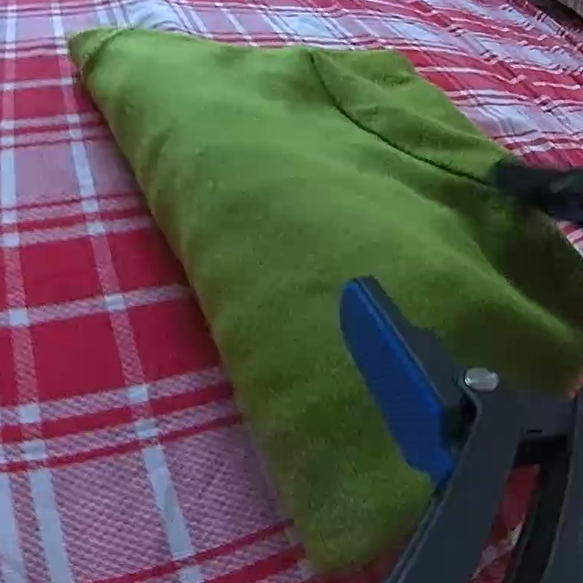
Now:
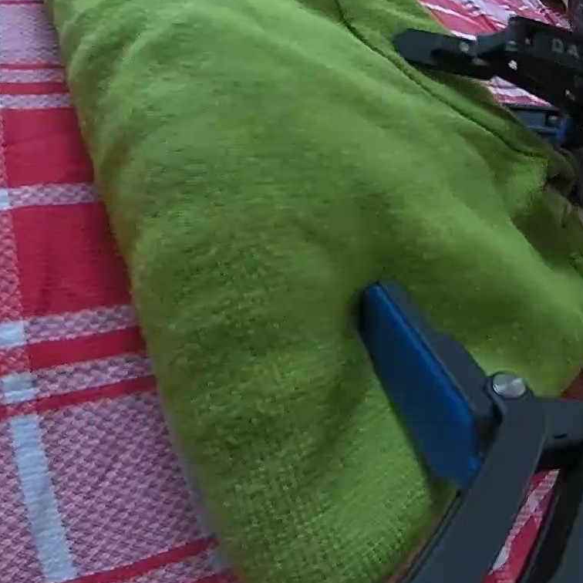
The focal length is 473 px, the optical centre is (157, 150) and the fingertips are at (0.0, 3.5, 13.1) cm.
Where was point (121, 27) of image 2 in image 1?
[177, 156]
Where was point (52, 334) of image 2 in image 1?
[167, 391]
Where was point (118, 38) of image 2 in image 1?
[177, 166]
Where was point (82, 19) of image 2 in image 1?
[146, 152]
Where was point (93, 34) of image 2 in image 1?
[158, 164]
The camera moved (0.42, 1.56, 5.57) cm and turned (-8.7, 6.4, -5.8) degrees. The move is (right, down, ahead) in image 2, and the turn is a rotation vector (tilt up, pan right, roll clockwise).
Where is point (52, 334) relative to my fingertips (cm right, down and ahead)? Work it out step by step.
Same point in image 1: (167, 391)
Lens distortion: too large to triangulate
Depth by eye ≈ 11.3 cm
Right of the camera ≈ -2.7 cm
Down from the camera ≈ 4.7 cm
Offset = (right, down, depth) − fingertips = (-2.7, 4.7, 11.3) − (0.0, 3.5, 13.1) = (-2.7, 1.2, -1.8) cm
Between the fingers? maybe
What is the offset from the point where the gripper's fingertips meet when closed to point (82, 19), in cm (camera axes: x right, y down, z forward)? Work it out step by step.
Same point in image 1: (146, 152)
Lens distortion: too large to triangulate
Depth by eye ≈ 15.6 cm
Right of the camera ≈ -2.6 cm
Down from the camera ≈ -4.5 cm
Offset = (right, down, depth) − fingertips = (-2.6, -4.5, 15.6) − (0.0, 3.5, 13.1) = (-2.6, -8.0, 2.5) cm
Between the fingers? no
